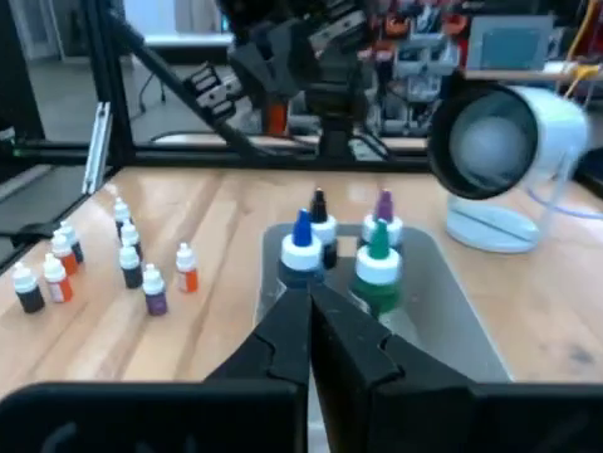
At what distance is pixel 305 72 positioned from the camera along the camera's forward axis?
1.200ft

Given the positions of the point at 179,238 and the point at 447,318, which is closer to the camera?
the point at 447,318

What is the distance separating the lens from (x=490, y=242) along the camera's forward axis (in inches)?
18.52

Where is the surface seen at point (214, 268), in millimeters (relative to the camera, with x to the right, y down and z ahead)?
(-93, 45, 425)

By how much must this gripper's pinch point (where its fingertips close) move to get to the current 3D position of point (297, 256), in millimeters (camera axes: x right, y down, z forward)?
(-5, 1, 167)

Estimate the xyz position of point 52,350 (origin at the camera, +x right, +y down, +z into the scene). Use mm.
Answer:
(-206, 102, 317)

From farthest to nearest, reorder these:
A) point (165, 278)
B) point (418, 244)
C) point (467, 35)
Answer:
point (467, 35) → point (165, 278) → point (418, 244)

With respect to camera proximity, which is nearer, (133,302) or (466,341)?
(466,341)

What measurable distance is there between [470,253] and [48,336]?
1.408ft

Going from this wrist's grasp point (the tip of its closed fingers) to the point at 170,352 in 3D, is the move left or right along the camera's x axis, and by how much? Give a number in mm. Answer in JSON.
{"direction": "left", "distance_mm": 108}

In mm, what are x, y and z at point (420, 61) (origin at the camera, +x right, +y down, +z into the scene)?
(571, -802, 2024)

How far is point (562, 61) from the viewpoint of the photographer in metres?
2.10

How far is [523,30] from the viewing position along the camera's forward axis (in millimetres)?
1955

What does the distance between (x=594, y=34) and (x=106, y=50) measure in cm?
411.4

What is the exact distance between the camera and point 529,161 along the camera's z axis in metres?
0.38

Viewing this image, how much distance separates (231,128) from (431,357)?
627mm

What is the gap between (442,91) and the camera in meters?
2.07

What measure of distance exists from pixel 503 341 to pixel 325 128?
411 mm

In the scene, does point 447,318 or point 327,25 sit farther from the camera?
point 327,25

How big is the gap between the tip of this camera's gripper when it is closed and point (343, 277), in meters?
0.22

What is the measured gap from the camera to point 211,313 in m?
0.36

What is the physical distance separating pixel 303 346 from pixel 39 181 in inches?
123.16

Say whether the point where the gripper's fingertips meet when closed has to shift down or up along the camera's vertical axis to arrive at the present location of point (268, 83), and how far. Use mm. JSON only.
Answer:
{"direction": "up", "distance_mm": 143}

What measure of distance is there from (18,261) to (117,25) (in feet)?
1.20

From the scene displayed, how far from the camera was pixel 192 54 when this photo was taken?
3.34m

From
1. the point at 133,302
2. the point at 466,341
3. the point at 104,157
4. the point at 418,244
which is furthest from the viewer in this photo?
the point at 104,157

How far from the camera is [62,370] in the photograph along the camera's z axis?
300mm
